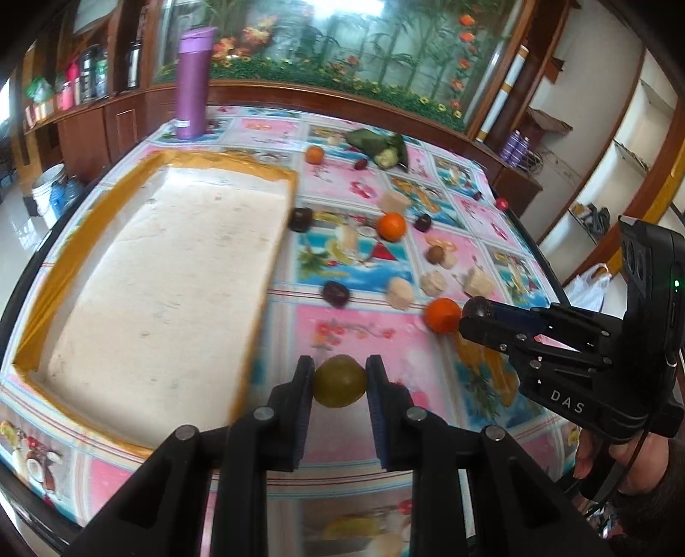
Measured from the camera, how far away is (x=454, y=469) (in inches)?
2.04

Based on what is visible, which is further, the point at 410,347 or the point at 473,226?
the point at 473,226

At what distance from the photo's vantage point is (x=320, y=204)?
0.309 metres

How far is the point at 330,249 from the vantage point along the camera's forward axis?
26.6 cm

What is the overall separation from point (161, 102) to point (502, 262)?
60.13 inches

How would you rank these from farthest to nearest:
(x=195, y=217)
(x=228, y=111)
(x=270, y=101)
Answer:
(x=270, y=101), (x=228, y=111), (x=195, y=217)

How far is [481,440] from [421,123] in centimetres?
143.3

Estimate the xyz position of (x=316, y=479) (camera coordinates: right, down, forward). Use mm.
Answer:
(-14, 116, 136)

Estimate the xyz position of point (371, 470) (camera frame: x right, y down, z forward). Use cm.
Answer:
(2.2, 11.7, 14.7)

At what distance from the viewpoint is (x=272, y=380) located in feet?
0.564

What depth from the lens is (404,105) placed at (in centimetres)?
106.9

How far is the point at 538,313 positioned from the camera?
0.153 metres

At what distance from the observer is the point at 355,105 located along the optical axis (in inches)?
40.21

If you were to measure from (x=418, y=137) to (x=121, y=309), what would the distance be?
144.0 cm

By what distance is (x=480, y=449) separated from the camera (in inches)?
2.43

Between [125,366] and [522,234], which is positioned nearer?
[125,366]

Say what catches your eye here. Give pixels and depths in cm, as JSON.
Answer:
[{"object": "green round fruit", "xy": [340, 381], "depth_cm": 11.2}, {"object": "tablecloth", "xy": [355, 338], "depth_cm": 21.1}]

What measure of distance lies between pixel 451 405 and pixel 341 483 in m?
0.111
